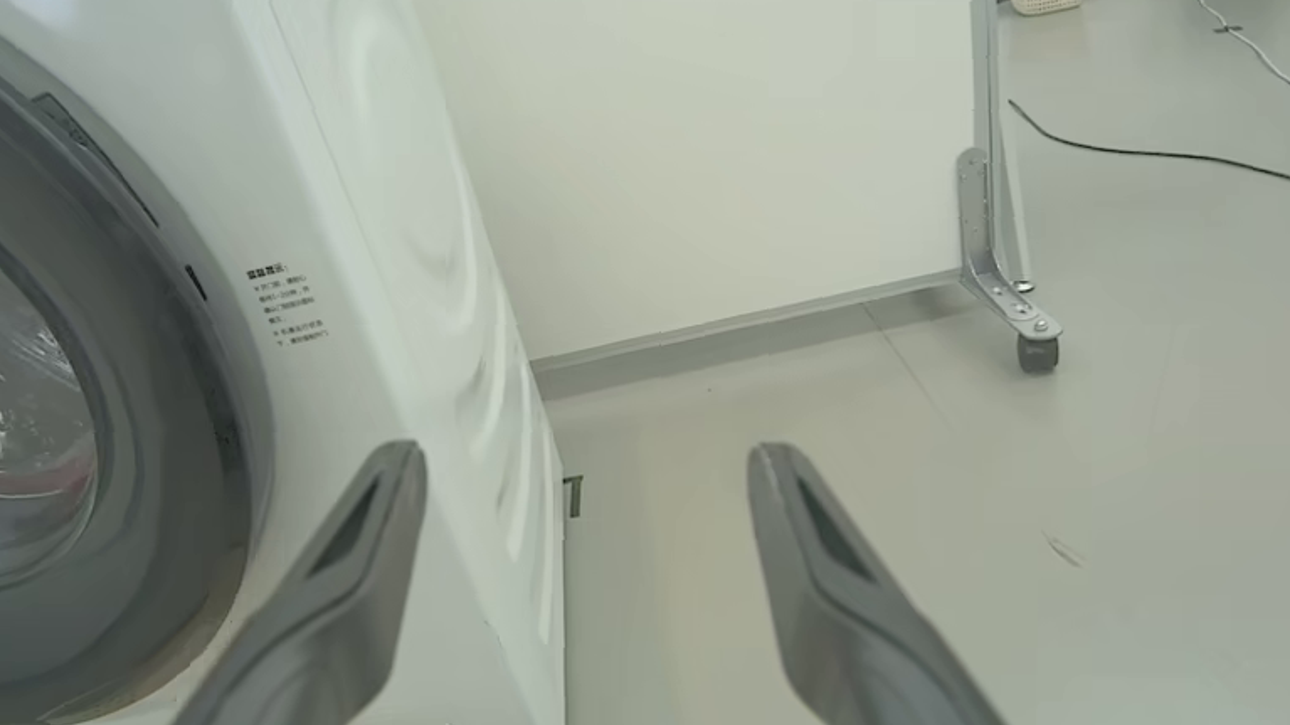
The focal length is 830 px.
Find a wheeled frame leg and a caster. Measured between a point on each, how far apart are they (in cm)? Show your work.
Wheeled frame leg: pixel (983, 276), depth ≈ 104.8 cm
Caster: pixel (1035, 347), depth ≈ 93.6 cm
Gap in the image plane ≈ 10.4 cm
Depth gap = 104.8 - 93.6 = 11.2 cm
Total distance = √(gap in the image plane² + depth gap²) = √(10.4² + 11.2²) = 15.3 cm
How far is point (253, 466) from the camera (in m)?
0.438
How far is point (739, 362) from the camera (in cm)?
116.8
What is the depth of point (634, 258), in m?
1.034
